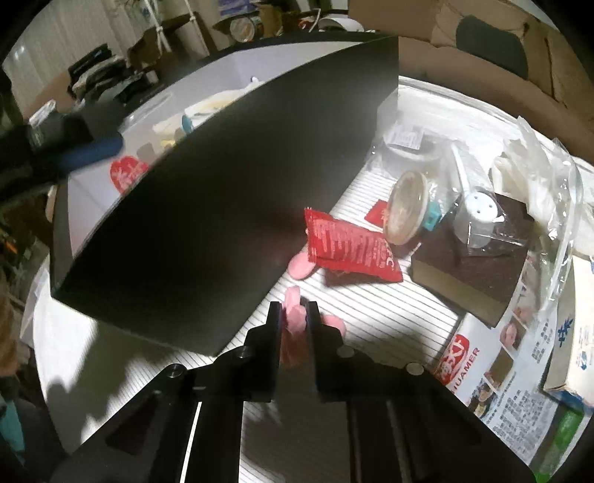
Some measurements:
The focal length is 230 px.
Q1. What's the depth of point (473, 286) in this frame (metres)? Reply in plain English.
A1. The distance from the camera to point (473, 286) is 0.092 m.

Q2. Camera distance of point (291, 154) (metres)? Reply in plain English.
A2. Looking through the camera, point (291, 154) is about 0.108 m away.

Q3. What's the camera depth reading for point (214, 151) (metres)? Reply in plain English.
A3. Point (214, 151) has a depth from the camera of 0.073 m.

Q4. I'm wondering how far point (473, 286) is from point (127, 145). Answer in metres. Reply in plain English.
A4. Straight-line distance, point (127, 145) to point (473, 286): 0.381 m.

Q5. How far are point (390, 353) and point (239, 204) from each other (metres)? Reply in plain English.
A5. distance from point (390, 353) to point (239, 204) is roughly 0.118 m

